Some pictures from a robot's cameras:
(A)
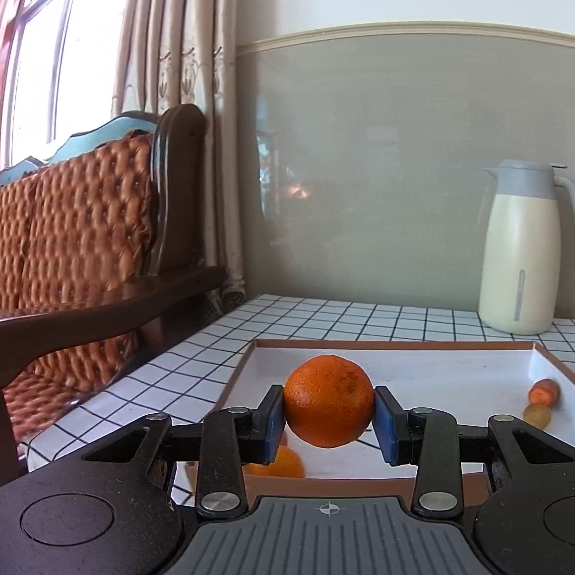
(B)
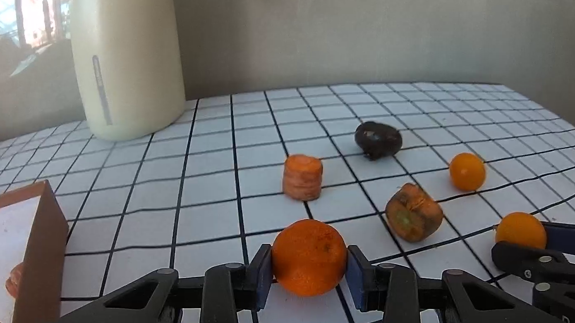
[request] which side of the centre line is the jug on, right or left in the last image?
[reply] Left
